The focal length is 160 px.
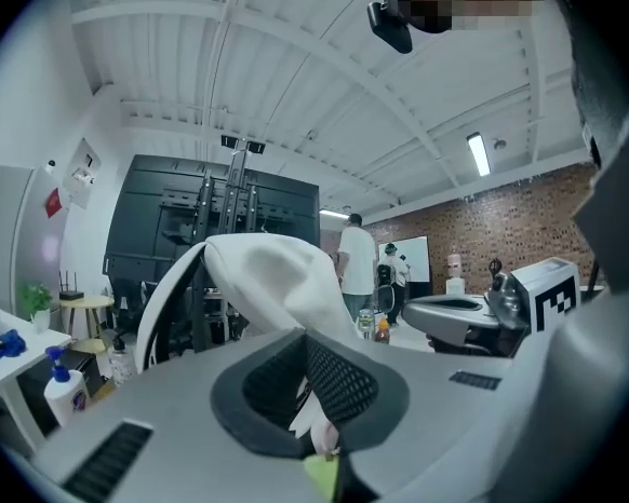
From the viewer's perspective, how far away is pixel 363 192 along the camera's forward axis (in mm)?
3748

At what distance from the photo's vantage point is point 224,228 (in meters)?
0.694

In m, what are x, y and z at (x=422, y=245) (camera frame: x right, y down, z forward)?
(2.323, -0.114, 3.184)

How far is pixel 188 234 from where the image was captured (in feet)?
2.203

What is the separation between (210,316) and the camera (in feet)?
7.819

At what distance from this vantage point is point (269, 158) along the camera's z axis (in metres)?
2.632

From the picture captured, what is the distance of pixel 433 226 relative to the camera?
137.85 inches

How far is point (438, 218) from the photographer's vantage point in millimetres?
3409

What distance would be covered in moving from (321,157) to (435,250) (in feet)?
10.958

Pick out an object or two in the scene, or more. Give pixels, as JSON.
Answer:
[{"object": "yellow-green tag", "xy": [322, 477]}]

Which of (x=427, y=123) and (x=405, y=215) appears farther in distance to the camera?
(x=405, y=215)

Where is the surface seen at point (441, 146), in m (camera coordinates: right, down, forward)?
(2.181, -1.760, 2.072)

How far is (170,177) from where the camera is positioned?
26.04 inches

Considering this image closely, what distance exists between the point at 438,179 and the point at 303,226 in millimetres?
3951

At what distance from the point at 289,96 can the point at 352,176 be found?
2165 millimetres

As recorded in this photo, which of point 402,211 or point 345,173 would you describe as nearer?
point 345,173

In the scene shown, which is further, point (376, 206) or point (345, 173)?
point (376, 206)

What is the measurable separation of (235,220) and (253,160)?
257.6 centimetres
